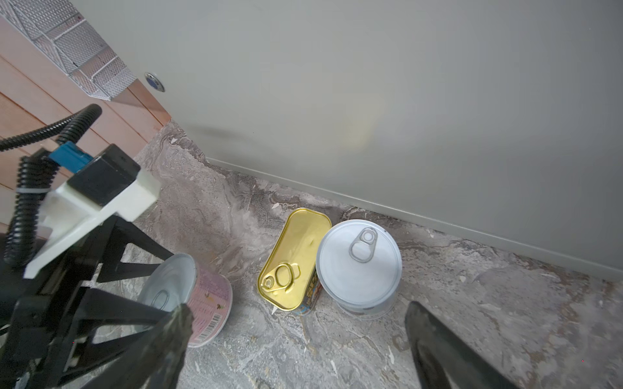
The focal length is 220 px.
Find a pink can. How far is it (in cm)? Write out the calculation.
Location: (209, 303)
Edges: (156, 268), (223, 326)
Size in the image = √((223 − 156)² + (326 − 268)²) = 89 px
Real size ≈ 9.4 cm
Depth = focal length × real size ÷ size in the image = 220 × 9.4 ÷ 89 = 23.2 cm
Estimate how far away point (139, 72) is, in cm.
29.2
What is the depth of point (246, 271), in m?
0.29
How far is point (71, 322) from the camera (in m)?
0.15
